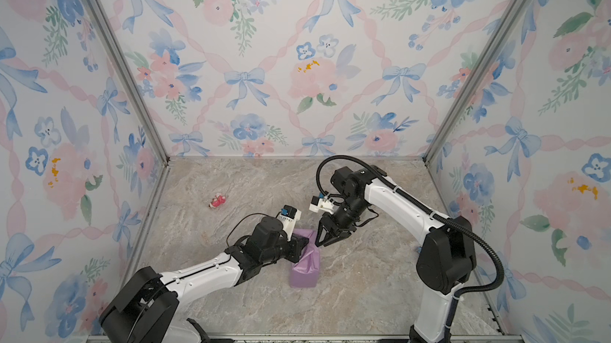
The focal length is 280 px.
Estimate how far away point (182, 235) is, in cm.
99.7
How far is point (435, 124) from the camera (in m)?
1.149
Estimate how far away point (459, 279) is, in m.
0.526
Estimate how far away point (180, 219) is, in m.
1.041
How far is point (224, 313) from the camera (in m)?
0.827
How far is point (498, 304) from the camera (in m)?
0.879
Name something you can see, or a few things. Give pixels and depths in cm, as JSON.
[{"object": "red pink toy figure", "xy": [218, 200], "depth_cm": 106.2}]
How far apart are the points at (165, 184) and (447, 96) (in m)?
1.185
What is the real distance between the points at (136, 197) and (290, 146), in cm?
66.4
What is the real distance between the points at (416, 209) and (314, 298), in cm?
45.8
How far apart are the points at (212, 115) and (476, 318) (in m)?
1.138
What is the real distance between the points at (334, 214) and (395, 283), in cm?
34.3
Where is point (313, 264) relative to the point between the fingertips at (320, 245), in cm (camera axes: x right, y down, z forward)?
-2.5, 4.8, -3.6
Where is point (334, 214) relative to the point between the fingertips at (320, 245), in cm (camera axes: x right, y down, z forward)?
3.4, -9.6, -4.3
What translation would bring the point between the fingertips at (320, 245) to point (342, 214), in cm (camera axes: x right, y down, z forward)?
4.9, -9.8, -7.1
